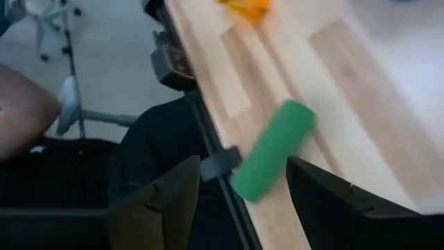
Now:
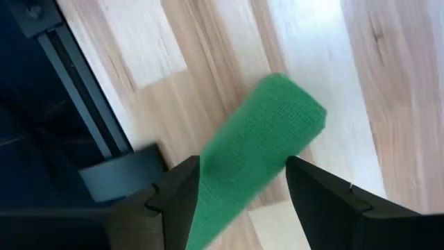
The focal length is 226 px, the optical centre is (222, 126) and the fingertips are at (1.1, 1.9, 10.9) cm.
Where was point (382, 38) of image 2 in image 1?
[351, 76]
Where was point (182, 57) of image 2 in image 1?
[249, 101]
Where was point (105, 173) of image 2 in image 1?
[209, 162]
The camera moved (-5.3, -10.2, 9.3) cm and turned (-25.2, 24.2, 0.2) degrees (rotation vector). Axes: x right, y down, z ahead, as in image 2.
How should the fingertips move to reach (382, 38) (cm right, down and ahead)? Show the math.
In image 1: (351, 76)
Lens distortion: small
Corrected for the turn = (351, 76) rotated by (25.2, -24.2, -0.2) degrees = (256, -32)
Shift in x = 256 - 382 = -126 px
Pixels from centre = 256 - 222 = 34 px
Depth = (focal length · move right - pixels from centre · move ahead) / shift = (226 · (-5.3) - 34 · 9.3) / (-126) = (-1197.8 - 316.2) / (-126) = -1514 / (-126) = 12.0 cm
Right of the camera ≈ 8.6 cm
Down from the camera ≈ -4.8 cm
Offset = (right, down, depth) - fingertips = (8.6, -4.8, 12.0) - (1.1, 1.9, 10.9) = (7.5, -6.7, 1.1) cm
Between the fingers? no
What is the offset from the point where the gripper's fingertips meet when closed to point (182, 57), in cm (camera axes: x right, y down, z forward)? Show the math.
In image 1: (249, 101)
Lens distortion: small
Corrected for the turn = (249, 101) rotated by (25.2, -24.2, -0.2) degrees = (145, -18)
Shift in y = -18 - 57 = -75 px
Pixels from centre = -18 - 126 = -144 px
Depth = (focal length · move down - pixels from centre · move ahead) / shift = (226 · (-10.2) - (-144) · 9.3) / (-75) = (-2305.2 - (-1339.2)) / (-75) = -966 / (-75) = 12.9 cm
Right of the camera = (x - centre x) · depth / focal length = (182 - 222) · 12.9 / 226 = -2.3 cm
Down from the camera = (y - centre y) · depth / focal length = (57 - 126) · 12.9 / 226 = -3.9 cm
Offset = (right, down, depth) - fingertips = (-2.3, -3.9, 12.9) - (1.1, 1.9, 10.9) = (-3.4, -5.8, 2.0) cm
Between the fingers? no
